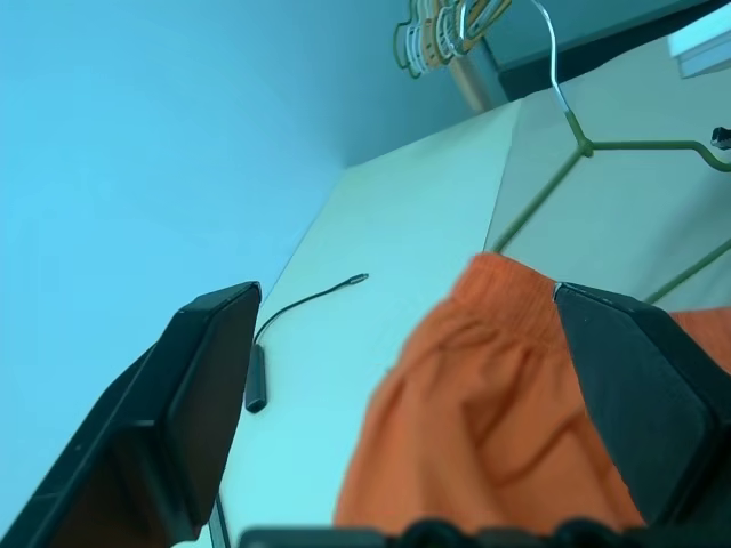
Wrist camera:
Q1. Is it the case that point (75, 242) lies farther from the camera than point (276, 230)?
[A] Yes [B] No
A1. [B]

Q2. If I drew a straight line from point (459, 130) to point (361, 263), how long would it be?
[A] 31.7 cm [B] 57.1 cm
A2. [A]

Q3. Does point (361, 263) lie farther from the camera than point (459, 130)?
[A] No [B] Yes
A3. [A]

